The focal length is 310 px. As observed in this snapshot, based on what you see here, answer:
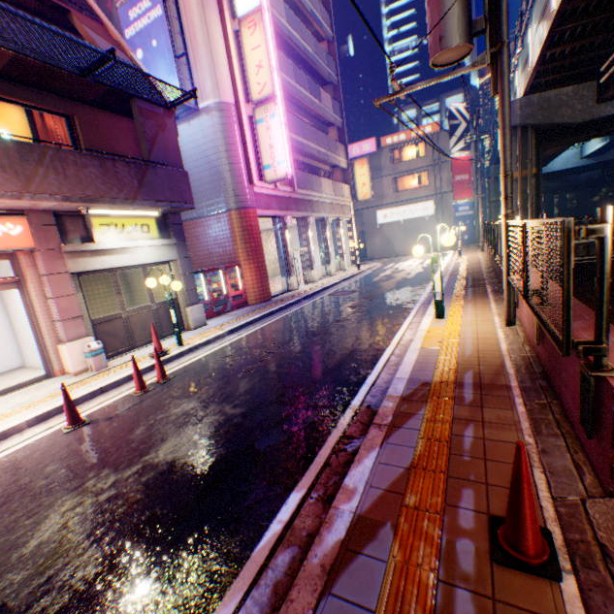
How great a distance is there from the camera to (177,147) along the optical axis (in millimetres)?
10257

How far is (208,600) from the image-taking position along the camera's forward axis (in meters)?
2.42

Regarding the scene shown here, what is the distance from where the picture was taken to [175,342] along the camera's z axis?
9.98m

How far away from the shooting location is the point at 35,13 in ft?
31.0

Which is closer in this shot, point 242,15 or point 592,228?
point 592,228

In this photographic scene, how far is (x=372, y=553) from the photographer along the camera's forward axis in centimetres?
238

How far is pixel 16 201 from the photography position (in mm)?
6519

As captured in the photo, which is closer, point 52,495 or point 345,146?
point 52,495

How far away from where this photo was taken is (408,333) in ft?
26.4

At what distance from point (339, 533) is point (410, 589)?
25.4 inches

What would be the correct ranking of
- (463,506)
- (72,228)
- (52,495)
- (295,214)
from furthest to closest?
(295,214) > (72,228) > (52,495) > (463,506)

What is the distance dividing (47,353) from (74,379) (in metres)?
1.15

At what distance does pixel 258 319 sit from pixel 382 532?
1003 cm

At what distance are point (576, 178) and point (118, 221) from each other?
92938 millimetres

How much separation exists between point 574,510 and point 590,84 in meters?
24.7

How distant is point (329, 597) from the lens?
83.8 inches

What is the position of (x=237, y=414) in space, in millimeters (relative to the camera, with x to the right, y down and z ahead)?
(-1175, 1815, 5238)

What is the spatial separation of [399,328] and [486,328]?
2.23m

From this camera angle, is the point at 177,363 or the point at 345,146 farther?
the point at 345,146

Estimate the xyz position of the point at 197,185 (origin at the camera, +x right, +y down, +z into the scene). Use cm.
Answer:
(-526, -583, 1495)

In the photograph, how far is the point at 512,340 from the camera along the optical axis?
19.5 feet

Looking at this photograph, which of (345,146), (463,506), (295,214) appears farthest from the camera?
(345,146)

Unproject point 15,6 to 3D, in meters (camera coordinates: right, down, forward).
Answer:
(-8.52, -8.78, 9.12)
